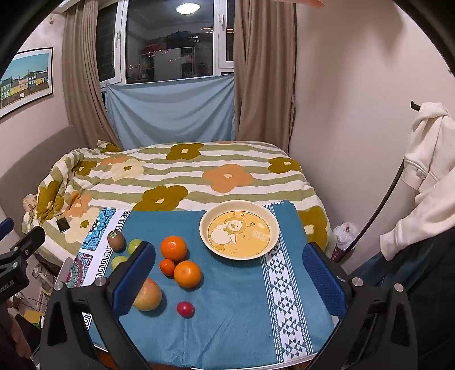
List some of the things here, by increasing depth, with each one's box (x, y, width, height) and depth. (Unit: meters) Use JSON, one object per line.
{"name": "red apple", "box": [133, 278, 29, 33], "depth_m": 0.253}
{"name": "small red tomato", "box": [177, 301, 18, 17], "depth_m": 0.268}
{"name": "light blue cloth", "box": [120, 202, 214, 167], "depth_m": 0.288}
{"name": "green lime", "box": [111, 256, 17, 14], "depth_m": 0.311}
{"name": "orange fruit", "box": [174, 261, 28, 27], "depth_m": 0.311}
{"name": "orange fruit", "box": [159, 259, 16, 18], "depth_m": 0.335}
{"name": "green lime", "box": [128, 239, 14, 17], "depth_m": 0.352}
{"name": "orange fruit", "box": [160, 236, 27, 26], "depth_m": 0.360}
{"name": "yellow round tray", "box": [199, 200, 81, 60], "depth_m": 0.458}
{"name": "striped floral blanket", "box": [22, 141, 311, 123], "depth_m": 1.009}
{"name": "light blue cloth", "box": [105, 75, 130, 75], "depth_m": 1.496}

